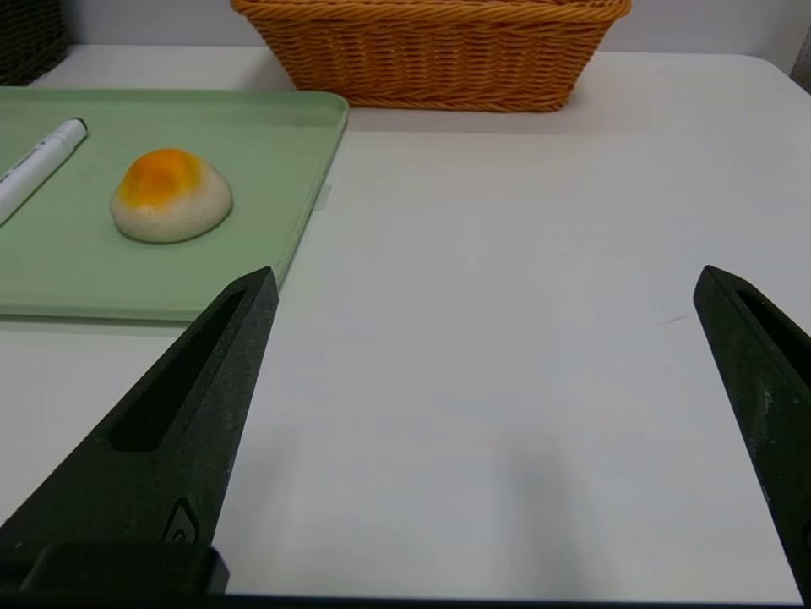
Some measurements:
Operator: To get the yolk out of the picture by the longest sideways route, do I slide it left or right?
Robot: right
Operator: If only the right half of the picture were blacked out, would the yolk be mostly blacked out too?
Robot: no
